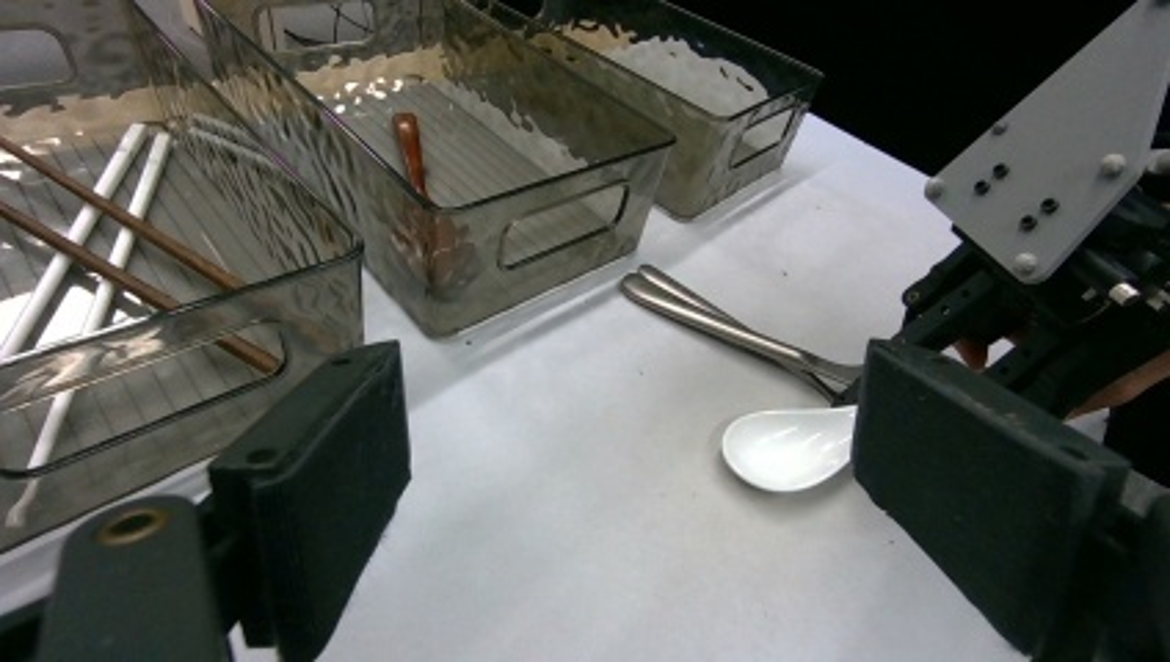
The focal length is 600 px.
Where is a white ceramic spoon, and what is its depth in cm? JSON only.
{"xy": [785, 445], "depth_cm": 27.5}
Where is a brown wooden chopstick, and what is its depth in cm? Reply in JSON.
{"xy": [131, 282], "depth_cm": 25.7}
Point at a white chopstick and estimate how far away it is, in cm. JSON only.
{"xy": [161, 147], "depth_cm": 33.6}
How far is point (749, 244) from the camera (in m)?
0.40
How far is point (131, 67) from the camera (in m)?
0.34
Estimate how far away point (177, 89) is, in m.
0.31
